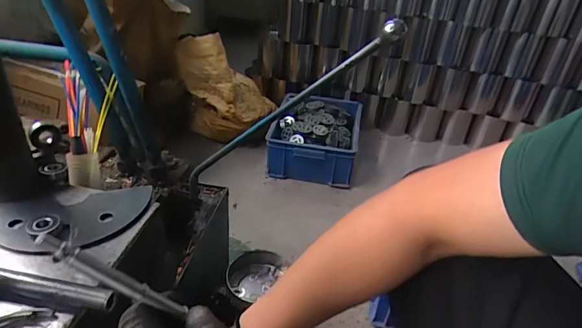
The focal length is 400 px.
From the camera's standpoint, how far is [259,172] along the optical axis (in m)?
1.502

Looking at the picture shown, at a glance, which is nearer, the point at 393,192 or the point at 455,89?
the point at 393,192

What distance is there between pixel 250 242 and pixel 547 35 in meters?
1.319

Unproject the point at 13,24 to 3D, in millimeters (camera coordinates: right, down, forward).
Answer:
(-703, -352, 1017)

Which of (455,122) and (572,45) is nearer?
(572,45)

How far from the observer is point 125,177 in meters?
0.712

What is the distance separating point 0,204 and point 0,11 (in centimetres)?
73.5

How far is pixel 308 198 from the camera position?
131.8 centimetres

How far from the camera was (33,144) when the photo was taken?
54.2cm

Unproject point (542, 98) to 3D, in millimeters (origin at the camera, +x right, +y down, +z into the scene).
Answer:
(992, -259, 1584)

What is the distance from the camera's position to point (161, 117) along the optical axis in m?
1.555

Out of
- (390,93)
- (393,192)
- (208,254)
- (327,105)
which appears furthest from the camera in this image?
(390,93)

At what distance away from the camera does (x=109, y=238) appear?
0.471 metres

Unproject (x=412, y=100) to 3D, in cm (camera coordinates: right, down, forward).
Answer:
(56.6, -29.8, 187.3)

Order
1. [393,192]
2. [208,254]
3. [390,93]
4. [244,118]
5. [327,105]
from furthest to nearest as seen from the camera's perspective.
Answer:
[390,93] → [327,105] → [244,118] → [208,254] → [393,192]

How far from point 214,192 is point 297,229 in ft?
1.196

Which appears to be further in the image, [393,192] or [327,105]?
[327,105]

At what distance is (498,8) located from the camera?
150.6cm

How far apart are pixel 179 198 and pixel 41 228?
276mm

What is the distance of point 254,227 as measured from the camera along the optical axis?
1155mm

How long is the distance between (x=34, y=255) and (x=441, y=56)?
63.63 inches

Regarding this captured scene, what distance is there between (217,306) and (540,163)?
0.678m

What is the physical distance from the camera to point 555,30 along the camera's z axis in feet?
4.834
